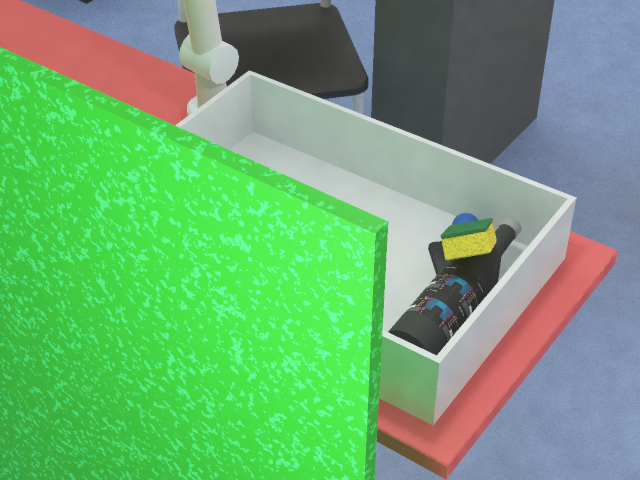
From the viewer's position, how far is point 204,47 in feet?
6.291

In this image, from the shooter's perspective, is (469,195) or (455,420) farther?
(469,195)

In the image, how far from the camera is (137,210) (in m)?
1.185

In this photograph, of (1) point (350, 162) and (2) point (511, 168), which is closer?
(1) point (350, 162)

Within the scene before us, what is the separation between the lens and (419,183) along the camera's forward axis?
6.090ft

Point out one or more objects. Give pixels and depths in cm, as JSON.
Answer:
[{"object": "bottle", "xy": [454, 295], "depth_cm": 159.7}]

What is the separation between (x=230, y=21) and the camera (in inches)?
119.99

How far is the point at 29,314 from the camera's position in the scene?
1464 millimetres

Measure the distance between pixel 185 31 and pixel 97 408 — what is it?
1694 mm

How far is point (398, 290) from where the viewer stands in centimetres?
172.0

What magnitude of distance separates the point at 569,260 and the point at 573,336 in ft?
3.584

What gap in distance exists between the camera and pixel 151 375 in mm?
1360

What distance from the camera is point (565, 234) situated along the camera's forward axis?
1.726 metres

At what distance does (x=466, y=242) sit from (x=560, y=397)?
3.947ft

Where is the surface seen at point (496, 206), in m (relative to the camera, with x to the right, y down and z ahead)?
(0.272, -0.052, 1.787)

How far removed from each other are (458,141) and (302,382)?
77.81 inches

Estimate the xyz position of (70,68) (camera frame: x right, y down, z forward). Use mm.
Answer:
(-468, -322, 2178)

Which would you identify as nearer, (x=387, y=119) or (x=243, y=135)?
(x=243, y=135)
